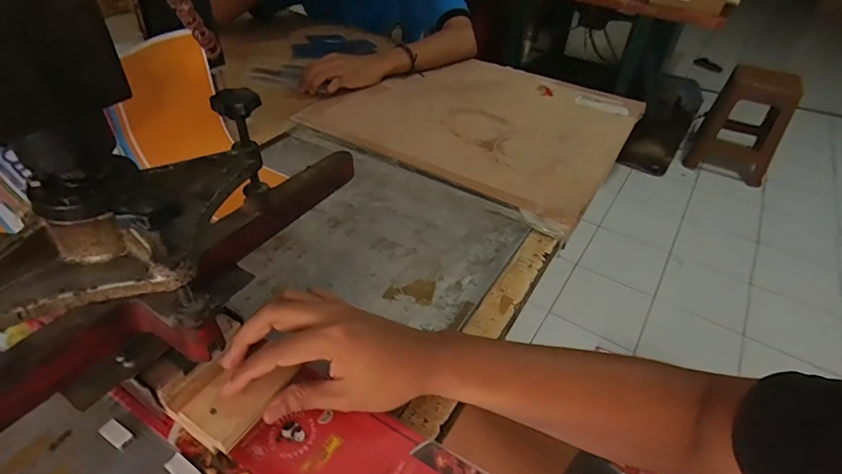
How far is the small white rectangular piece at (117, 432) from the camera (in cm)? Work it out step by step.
Opposite edges: (104, 424), (127, 443)
Physical size ≈ 2.3 cm
Size in pixels = √((127 - 104)² + (443 - 424)²) = 30 px
Focal length ≈ 460 px
Depth = focal length × physical size / size in pixels = 460 × 2.3 / 30 = 35.3 cm
